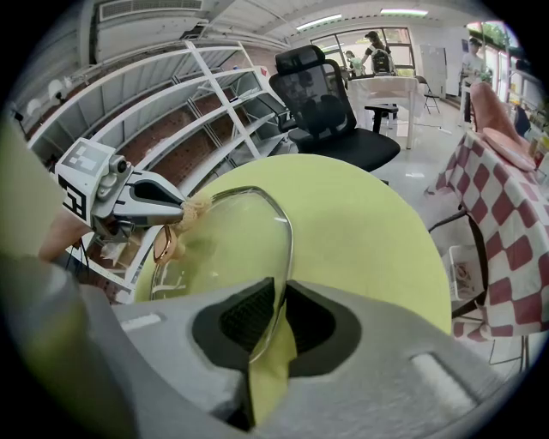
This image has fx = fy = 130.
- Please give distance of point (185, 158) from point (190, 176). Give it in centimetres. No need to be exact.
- 39cm
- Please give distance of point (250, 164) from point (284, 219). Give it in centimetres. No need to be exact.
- 23cm
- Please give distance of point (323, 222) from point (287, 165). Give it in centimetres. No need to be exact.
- 15cm
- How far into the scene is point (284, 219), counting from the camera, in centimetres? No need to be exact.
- 16cm
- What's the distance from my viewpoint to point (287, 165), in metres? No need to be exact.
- 0.24m
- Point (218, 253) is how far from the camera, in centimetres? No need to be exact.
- 18cm
